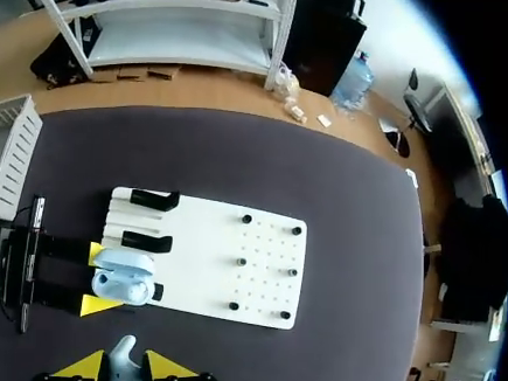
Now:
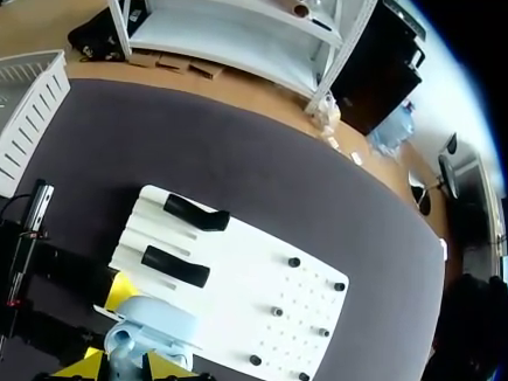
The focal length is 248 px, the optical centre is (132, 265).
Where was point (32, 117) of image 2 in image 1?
[17, 153]
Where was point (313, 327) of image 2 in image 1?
[281, 270]
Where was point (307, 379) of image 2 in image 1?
[289, 316]
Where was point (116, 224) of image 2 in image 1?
[98, 224]
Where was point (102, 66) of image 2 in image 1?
[67, 91]
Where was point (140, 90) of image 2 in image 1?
[98, 113]
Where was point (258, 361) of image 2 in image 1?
[236, 306]
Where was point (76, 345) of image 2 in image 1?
[74, 294]
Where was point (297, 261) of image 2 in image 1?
[248, 217]
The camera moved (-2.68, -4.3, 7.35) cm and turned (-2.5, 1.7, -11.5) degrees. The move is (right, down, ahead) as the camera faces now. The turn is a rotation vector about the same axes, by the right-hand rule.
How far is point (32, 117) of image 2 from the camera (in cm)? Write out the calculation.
In image 1: (17, 153)
Lens distortion: too large to triangulate
Depth by eye ≈ 27.9 cm
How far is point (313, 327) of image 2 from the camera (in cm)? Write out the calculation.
In image 1: (281, 270)
Lens distortion: too large to triangulate
Depth by eye ≈ 23.7 cm
